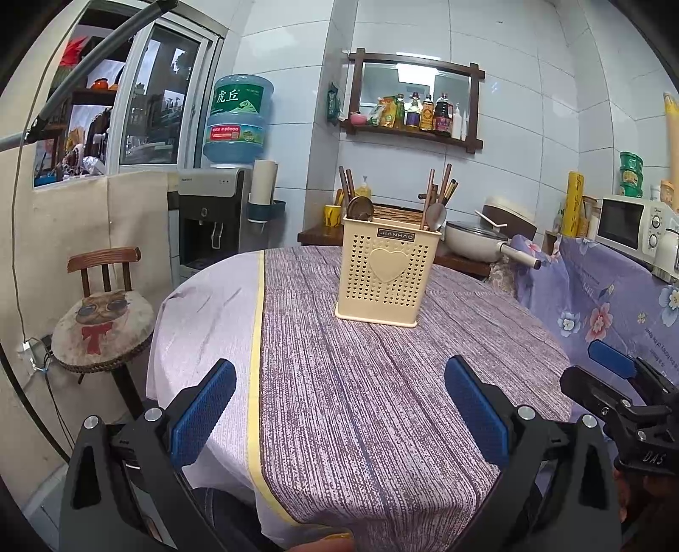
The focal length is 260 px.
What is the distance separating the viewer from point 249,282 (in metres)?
0.491

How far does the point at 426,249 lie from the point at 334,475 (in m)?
0.304

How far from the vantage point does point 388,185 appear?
1326 millimetres

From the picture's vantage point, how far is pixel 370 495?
145mm

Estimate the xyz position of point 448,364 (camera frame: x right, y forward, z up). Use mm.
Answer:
(48, 105, -35)

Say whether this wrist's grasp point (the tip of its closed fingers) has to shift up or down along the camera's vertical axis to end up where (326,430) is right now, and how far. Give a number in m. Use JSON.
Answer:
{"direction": "down", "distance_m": 0.094}

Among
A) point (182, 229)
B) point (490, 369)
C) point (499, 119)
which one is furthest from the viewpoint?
point (499, 119)

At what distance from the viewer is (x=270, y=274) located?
1.810 ft

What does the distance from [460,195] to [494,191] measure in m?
0.205

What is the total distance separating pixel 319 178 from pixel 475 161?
845mm

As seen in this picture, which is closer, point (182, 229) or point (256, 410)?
point (256, 410)

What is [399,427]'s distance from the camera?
21.4 centimetres

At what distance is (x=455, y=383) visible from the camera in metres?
0.096

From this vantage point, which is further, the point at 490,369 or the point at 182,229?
the point at 182,229

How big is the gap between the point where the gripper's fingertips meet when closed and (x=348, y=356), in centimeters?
19.1

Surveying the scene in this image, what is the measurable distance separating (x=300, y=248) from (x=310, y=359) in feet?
1.723

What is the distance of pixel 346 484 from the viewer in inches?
6.07

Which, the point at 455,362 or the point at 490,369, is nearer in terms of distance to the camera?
the point at 455,362

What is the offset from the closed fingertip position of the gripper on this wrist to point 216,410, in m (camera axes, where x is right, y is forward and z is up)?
(-0.048, -0.045, -0.014)

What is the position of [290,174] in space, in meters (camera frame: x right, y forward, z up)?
(-0.217, 1.038, 0.478)

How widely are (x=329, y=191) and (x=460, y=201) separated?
71.6cm

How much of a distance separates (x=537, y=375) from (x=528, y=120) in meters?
1.498

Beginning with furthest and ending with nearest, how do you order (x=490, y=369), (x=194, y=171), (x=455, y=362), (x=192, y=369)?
(x=194, y=171) → (x=490, y=369) → (x=192, y=369) → (x=455, y=362)

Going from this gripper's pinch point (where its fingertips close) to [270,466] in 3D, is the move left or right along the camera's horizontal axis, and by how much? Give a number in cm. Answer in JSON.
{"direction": "left", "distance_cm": 5.3}

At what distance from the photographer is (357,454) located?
0.182m

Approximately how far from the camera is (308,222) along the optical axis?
3.768 ft

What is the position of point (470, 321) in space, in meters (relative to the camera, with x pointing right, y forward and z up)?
(0.246, 0.445, -0.068)
